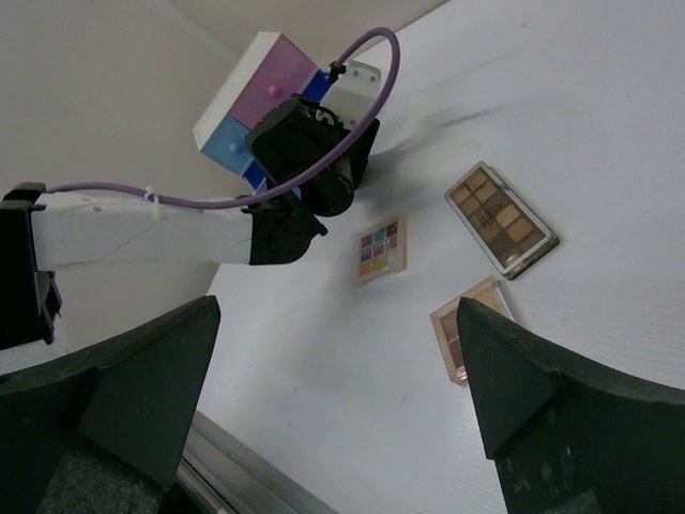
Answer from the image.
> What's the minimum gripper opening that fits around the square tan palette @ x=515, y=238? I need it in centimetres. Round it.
The square tan palette @ x=515, y=238 has a width of 5 cm.
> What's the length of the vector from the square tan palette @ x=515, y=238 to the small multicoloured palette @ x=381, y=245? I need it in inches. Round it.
The Euclidean distance from the square tan palette @ x=515, y=238 to the small multicoloured palette @ x=381, y=245 measures 7 in.
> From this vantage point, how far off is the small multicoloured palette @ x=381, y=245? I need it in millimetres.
The camera sees the small multicoloured palette @ x=381, y=245 at a depth of 484 mm.
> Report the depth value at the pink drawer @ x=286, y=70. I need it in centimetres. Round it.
The z-distance from the camera to the pink drawer @ x=286, y=70 is 68 cm.
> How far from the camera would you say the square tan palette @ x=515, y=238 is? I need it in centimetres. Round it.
The range from the camera to the square tan palette @ x=515, y=238 is 35 cm.
